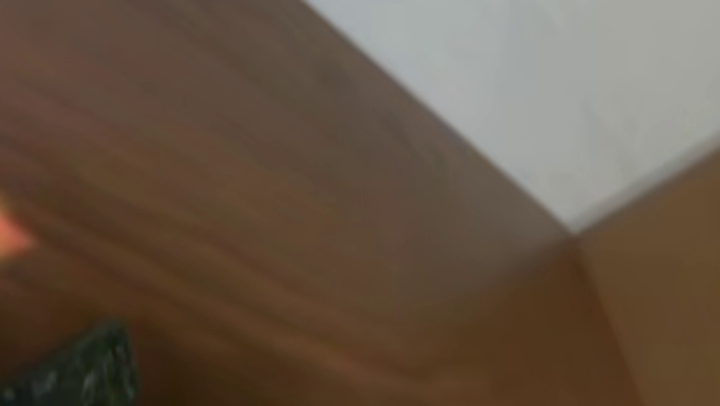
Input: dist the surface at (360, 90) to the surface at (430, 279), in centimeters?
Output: Approximately 18.5 cm.
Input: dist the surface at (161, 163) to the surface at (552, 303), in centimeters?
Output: Approximately 49.6 cm.
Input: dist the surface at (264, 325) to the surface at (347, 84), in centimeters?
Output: Approximately 29.0 cm.
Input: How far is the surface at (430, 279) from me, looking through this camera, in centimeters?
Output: Approximately 49.4 cm.
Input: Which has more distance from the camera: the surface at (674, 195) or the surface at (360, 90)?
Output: The surface at (674, 195).
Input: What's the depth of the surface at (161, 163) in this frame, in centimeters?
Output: Approximately 32.9 cm.
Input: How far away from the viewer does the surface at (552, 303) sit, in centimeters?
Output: Approximately 70.1 cm.
